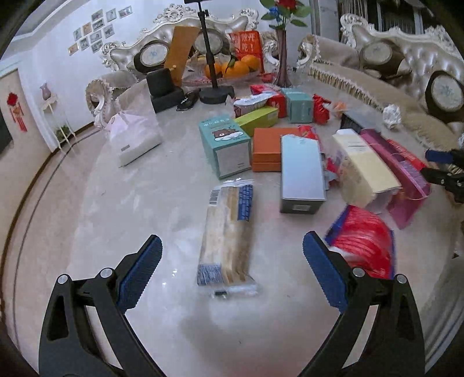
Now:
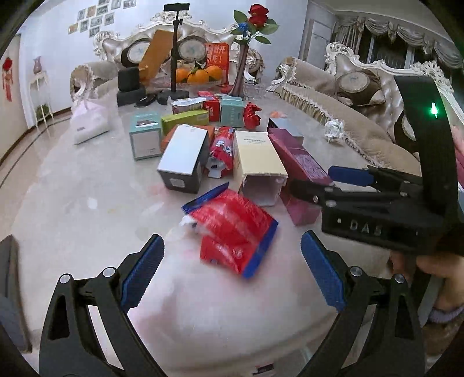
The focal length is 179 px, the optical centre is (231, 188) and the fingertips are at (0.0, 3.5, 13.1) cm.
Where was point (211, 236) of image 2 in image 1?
[366, 267]
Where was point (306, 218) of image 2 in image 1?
[408, 219]
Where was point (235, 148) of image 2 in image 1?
[342, 157]
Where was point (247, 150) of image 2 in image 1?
[362, 161]
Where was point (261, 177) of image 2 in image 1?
[384, 192]
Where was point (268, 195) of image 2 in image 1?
[377, 203]
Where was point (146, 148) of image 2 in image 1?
[233, 164]
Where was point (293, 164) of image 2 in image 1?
[401, 173]
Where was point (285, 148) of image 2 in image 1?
[388, 154]
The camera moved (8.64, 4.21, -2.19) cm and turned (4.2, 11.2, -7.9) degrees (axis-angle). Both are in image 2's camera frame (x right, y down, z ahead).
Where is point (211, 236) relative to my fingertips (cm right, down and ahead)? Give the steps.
Same point in image 1: (366, 267)
Lens distortion: too large to triangulate
Depth by eye ≈ 13.0 cm
Right of the camera = (x - centre x) · depth / focal length = (211 - 231) · 13.0 / 179 = -1.5 cm
Down from the camera = (y - centre y) · depth / focal length = (236 - 188) · 13.0 / 179 = 3.5 cm
From the fingertips = (right, down, depth) - fingertips = (-1.5, 3.5, 13.0) - (0.0, 3.5, 13.1) = (-1.5, 0.0, -0.1) cm
Between the fingers? yes
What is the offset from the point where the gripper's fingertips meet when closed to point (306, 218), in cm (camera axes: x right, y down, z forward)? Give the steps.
Same point in image 1: (408, 219)
Lens distortion: too large to triangulate
Depth by eye ≈ 17.6 cm
Right of the camera ≈ 7.9 cm
Down from the camera ≈ 3.2 cm
From the fingertips = (right, down, depth) - fingertips = (7.9, 3.2, 17.6) - (0.0, 3.5, 13.1) = (7.9, -0.3, 4.5) cm
Between the fingers? no
